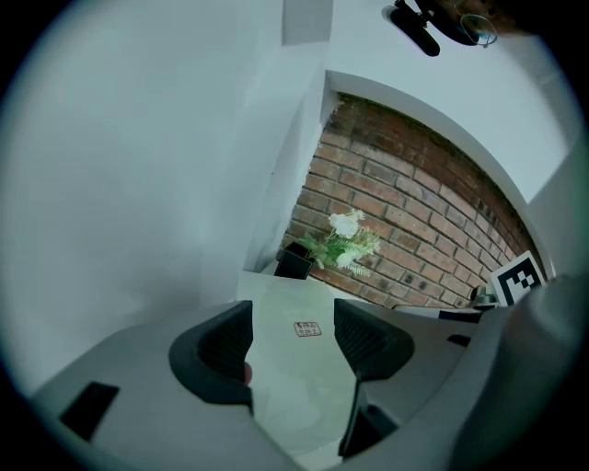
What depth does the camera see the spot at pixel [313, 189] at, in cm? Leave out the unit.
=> 49.3
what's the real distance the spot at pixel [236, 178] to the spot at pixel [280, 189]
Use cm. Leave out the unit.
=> 14.9
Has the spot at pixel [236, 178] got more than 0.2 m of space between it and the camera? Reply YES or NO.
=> YES
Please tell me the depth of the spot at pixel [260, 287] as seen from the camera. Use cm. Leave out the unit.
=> 28.8
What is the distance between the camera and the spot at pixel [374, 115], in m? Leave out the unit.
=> 0.393
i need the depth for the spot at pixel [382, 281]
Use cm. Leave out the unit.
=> 48.2
